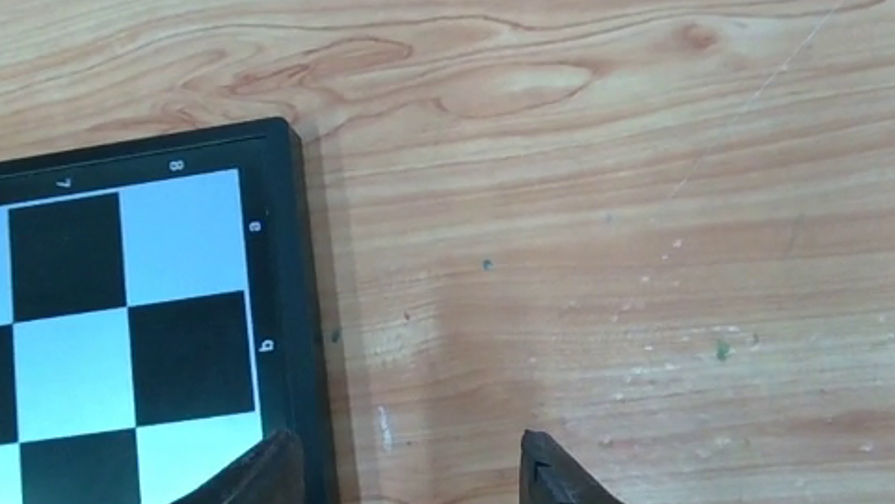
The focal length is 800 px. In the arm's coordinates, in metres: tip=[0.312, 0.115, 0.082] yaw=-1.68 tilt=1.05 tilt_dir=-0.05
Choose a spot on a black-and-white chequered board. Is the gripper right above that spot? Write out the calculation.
Black-and-white chequered board: pixel (12, 343)
Going straight down, the gripper lands at: (441, 465)
Error right in the image ≈ -0.112 m
Error up in the image ≈ 0.030 m
Image right, in the arm's axes = (cos(yaw), sin(yaw)) = (cos(-1.68), sin(-1.68)) = (-0.109, -0.994)
Image up, in the arm's axes = (-sin(yaw), cos(yaw)) = (0.994, -0.109)
Move = error right * image right + error up * image up = -0.112 * (-0.109, -0.994) + 0.030 * (0.994, -0.109) = (0.042, 0.108) m
Target = tip + move = (0.312, 0.115) + (0.042, 0.108) = (0.354, 0.223) m
Length of the move = sqrt(0.042^2 + 0.108^2) = 0.116 m
Lined up (within 0.02 m)? 0.116 >= 0.02, so no
